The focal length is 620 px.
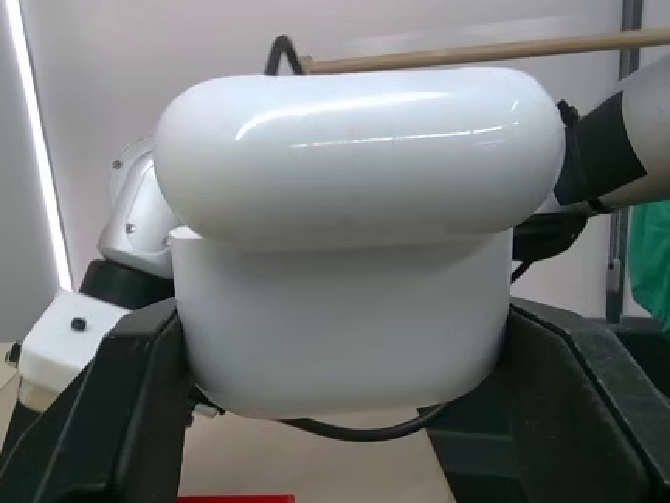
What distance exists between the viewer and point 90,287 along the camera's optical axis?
0.878 feet

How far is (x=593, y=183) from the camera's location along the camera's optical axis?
33.0 cm

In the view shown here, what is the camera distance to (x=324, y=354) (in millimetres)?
89

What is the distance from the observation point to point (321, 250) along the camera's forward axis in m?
0.083

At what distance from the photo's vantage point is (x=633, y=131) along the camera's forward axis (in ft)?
1.021

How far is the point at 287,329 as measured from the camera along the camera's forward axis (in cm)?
8.8

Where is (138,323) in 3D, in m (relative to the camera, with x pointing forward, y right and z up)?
(0.084, -0.028, -0.010)

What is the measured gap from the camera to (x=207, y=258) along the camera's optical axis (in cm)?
8.4

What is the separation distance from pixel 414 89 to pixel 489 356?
4.1 centimetres

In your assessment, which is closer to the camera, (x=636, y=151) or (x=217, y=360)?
(x=217, y=360)

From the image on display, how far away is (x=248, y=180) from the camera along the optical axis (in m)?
0.072

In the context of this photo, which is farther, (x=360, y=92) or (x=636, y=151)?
(x=636, y=151)

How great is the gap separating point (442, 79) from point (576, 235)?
0.311 m

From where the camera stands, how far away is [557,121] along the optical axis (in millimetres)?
78

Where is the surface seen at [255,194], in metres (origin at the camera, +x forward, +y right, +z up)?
(0.072, -0.009, 0.007)

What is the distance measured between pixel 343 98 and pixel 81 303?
0.219 m

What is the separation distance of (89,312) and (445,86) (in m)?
0.221

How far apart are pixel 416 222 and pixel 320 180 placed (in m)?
0.013

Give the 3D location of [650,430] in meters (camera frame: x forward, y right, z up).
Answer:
(0.064, 0.032, -0.018)

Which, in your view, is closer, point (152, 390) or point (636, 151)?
point (152, 390)
